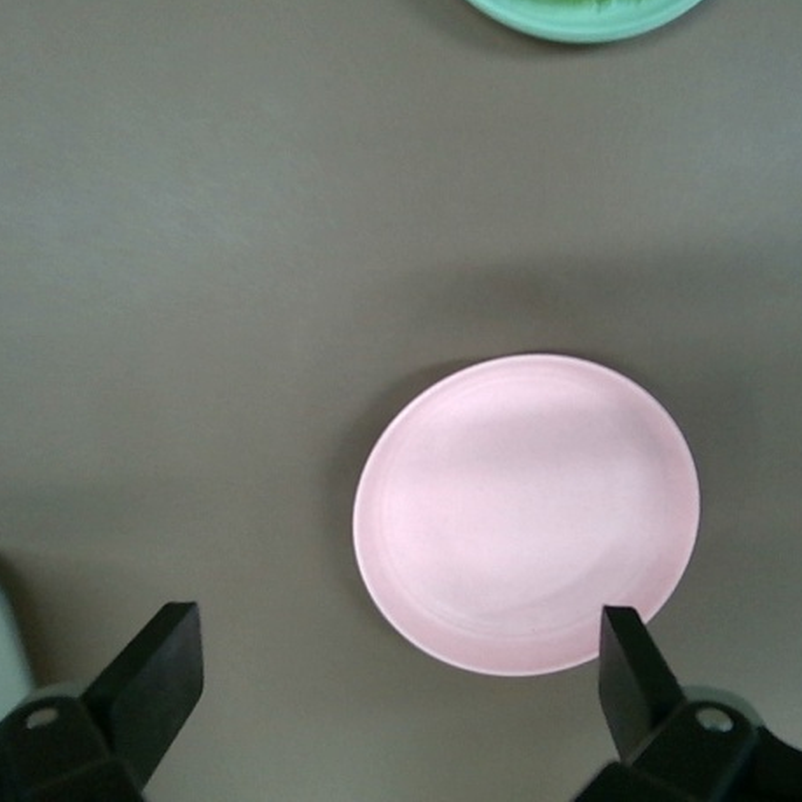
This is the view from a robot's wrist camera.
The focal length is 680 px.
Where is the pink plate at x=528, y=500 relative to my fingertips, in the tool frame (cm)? right: 6.2 centimetres / down: 2.6 centimetres / forward: 24.4 centimetres
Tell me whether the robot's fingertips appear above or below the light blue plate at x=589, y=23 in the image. below
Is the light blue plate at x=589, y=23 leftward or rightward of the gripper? right
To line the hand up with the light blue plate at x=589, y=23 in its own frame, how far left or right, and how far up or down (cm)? right: 8.8 centimetres / up: 23.8 centimetres
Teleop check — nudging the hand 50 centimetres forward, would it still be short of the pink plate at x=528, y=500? no
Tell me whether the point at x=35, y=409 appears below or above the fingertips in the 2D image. above
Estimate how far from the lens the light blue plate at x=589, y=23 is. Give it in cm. about 35.4 centimetres
